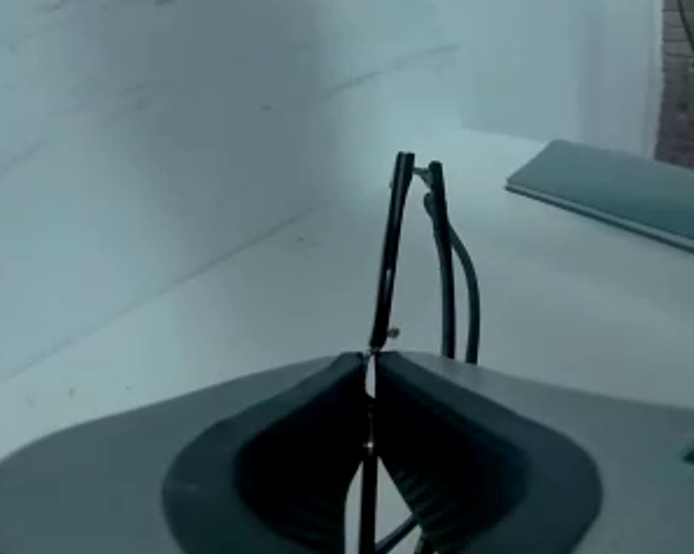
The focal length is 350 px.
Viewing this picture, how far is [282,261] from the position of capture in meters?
0.358

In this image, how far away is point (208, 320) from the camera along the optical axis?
0.319 meters

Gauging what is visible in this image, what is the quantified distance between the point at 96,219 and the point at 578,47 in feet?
3.825

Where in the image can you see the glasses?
(390,252)

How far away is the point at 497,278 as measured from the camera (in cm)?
27.9

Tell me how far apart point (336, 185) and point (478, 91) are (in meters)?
0.342

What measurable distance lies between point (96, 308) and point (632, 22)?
1.614m

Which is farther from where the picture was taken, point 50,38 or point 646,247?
point 646,247

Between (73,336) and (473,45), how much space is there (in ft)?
2.296

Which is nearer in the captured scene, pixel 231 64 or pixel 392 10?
pixel 231 64

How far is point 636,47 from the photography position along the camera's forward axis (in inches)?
33.63

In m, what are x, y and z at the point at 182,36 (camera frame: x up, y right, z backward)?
(0.213, -0.157, -0.256)

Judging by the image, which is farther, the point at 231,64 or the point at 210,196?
the point at 210,196

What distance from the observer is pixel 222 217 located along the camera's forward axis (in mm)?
364

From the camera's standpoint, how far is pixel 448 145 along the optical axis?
0.492 m

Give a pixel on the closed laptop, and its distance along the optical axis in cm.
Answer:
(618, 192), 30.0 cm

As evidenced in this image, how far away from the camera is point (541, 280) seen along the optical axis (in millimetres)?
266

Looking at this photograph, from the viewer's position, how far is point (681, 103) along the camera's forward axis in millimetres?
925

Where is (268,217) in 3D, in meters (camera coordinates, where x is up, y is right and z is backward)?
(0.066, -0.090, -0.396)
